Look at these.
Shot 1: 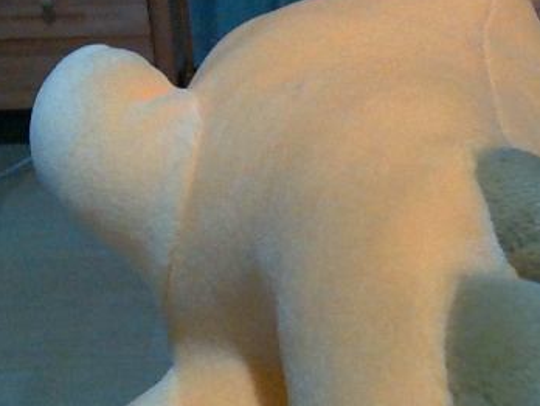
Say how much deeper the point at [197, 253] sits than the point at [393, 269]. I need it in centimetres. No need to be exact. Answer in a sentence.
The point at [197, 253] is farther from the camera than the point at [393, 269] by 5 cm.
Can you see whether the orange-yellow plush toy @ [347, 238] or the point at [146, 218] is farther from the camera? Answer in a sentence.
Checking the orange-yellow plush toy @ [347, 238] against the point at [146, 218], the farther from the camera turns out to be the point at [146, 218].
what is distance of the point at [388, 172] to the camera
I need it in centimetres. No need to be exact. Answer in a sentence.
The point at [388, 172] appears at a camera distance of 7 cm.
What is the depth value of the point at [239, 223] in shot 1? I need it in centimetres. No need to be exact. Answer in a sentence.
The image puts the point at [239, 223] in shot 1 at a depth of 10 cm.
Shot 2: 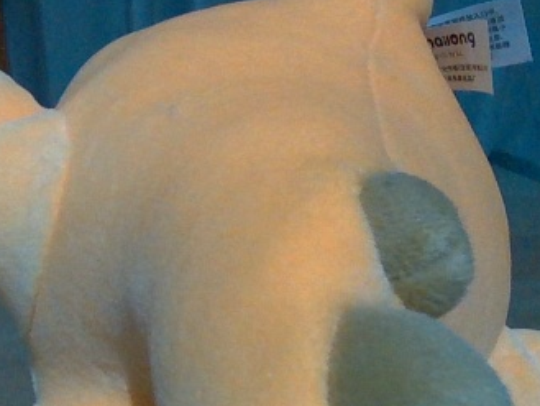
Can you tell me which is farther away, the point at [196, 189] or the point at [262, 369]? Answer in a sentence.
Comparing how far the point at [196, 189] and the point at [262, 369] are from the camera, the farther is the point at [196, 189].
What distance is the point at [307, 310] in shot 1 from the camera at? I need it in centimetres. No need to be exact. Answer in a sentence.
Seen from the camera, the point at [307, 310] in shot 1 lies at a depth of 7 cm.
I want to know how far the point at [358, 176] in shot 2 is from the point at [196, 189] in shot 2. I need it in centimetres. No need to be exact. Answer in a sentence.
The Euclidean distance from the point at [358, 176] in shot 2 to the point at [196, 189] in shot 2 measures 2 cm.
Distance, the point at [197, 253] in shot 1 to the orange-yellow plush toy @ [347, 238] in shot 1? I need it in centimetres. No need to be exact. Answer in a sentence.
In the real scene, the point at [197, 253] in shot 1 and the orange-yellow plush toy @ [347, 238] in shot 1 are separated by 5 cm, point to point.
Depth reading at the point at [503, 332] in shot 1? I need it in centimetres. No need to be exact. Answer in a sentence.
The distance from the camera to the point at [503, 332] in shot 1 is 6 cm.
